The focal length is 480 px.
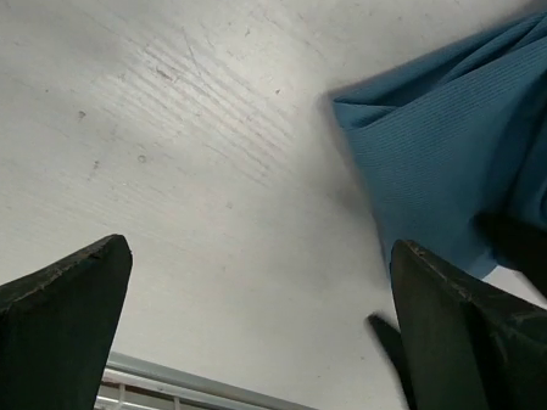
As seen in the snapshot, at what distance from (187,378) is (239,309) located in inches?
3.12

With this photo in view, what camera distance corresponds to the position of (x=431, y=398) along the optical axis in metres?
0.111

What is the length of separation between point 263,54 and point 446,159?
11.2 centimetres

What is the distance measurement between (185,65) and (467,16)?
137mm

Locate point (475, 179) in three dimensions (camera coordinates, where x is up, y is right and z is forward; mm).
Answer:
(14, 111, 262)

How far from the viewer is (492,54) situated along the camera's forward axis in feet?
0.767

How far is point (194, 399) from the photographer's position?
0.378 meters

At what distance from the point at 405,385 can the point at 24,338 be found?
6.88 inches

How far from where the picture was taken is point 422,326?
4.62 inches

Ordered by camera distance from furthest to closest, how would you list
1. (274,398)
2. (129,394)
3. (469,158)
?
1. (274,398)
2. (129,394)
3. (469,158)

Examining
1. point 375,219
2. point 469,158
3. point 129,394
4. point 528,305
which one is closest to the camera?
point 528,305

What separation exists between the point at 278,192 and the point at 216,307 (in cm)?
9.3

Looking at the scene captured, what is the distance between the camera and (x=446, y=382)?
0.101m

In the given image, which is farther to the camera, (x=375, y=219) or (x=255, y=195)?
(x=375, y=219)

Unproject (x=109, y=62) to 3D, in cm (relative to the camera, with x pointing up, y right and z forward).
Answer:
(6.1, -7.0, 20.3)

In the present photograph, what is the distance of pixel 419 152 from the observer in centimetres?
24.5

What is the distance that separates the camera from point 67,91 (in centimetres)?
20.6

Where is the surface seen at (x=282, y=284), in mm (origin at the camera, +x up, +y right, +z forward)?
(-51, 6, 310)

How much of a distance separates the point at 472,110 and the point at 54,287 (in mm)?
206

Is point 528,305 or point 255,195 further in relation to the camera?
point 255,195

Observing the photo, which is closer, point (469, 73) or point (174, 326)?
point (469, 73)

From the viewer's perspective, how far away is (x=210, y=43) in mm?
207

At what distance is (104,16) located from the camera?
191mm
